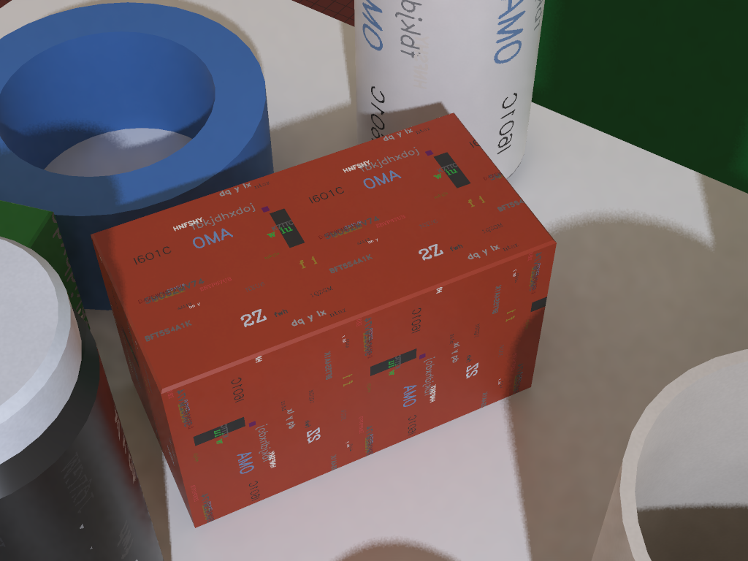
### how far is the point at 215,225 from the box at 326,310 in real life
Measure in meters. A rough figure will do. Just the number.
0.05

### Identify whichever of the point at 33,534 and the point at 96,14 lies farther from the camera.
point at 96,14

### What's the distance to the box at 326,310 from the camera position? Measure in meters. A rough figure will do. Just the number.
0.31

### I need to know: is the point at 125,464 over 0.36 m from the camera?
No

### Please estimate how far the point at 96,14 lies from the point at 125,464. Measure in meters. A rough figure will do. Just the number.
0.23

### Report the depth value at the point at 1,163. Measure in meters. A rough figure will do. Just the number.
0.38

